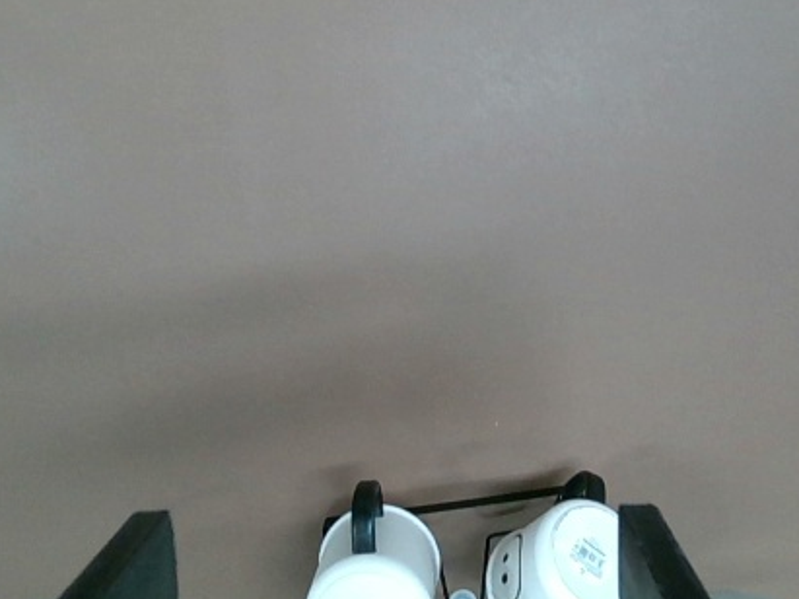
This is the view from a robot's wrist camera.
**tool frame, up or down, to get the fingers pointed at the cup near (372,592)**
down

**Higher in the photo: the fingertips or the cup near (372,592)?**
the fingertips

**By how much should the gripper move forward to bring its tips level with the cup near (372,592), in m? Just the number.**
0.308

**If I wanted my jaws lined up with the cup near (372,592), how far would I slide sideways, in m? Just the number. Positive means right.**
-0.036

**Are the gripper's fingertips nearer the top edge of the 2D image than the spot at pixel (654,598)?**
yes

